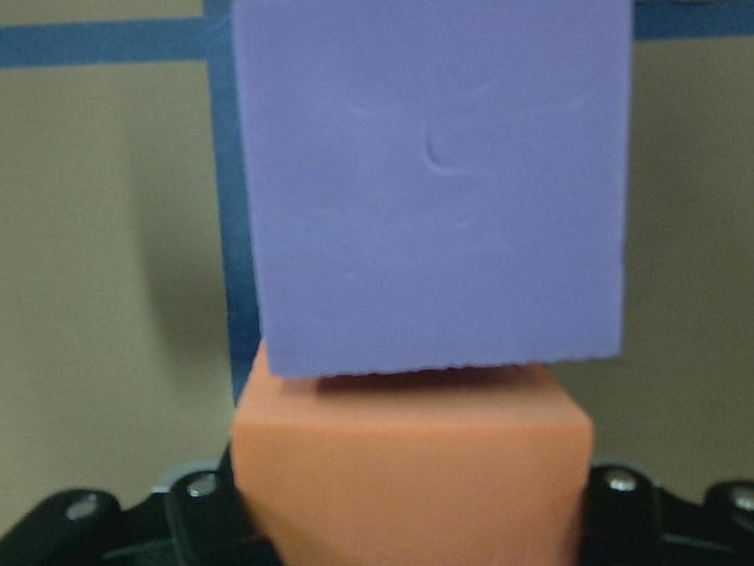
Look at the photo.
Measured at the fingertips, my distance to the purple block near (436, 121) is 3.7 in.
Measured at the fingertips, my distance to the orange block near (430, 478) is 2.3 in.
